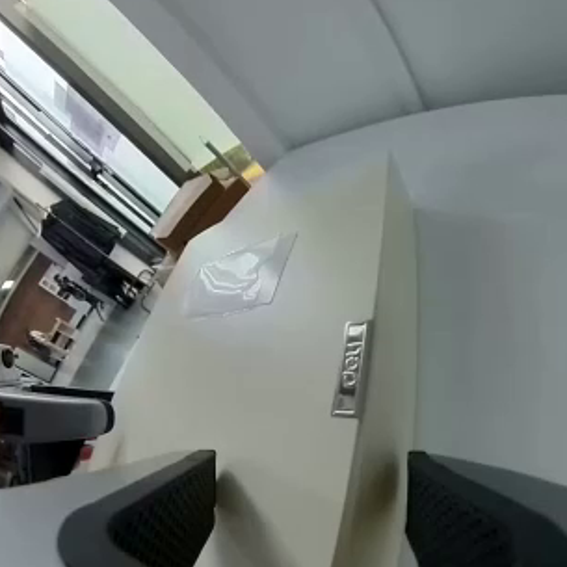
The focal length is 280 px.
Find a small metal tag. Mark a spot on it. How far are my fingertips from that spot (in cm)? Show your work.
Where the fingertips would meet: at (284, 449), depth ≈ 10.7 cm
Small metal tag: at (348, 363), depth ≈ 10.4 cm
Ahead = object depth - fingertip depth = 10.4 - 10.7 = -0.3 cm
Right of the fingertips ≈ 2.4 cm
Down from the fingertips ≈ -3.6 cm
Straight-line distance = sqrt(ahead^2 + right^2 + down^2) = sqrt((-0.3)^2 + 2.4^2 + (-3.6)^2) = 4.3 cm
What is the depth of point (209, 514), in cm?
10.5
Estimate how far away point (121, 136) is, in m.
1.23
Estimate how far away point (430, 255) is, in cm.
18.2
